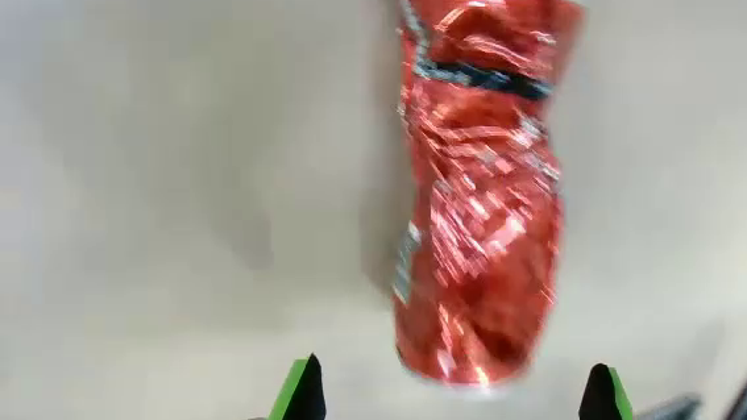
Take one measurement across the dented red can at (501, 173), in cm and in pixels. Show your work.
Real span: about 4.1 cm
Edge pixels: (413, 172), (561, 175)
Span in the image = sqrt((561 - 413)^2 + (175 - 172)^2) = 148 px
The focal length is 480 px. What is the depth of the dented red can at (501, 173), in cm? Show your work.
Depth = focal length * real span / span in the image = 480 * 4.1 / 148 = 13.3 cm
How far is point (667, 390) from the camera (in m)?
0.303
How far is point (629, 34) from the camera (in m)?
0.159
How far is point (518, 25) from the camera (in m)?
0.101
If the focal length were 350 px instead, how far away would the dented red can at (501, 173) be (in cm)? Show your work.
Depth = focal length * real span / span in the image = 350 * 4.1 / 148 = 9.7 cm
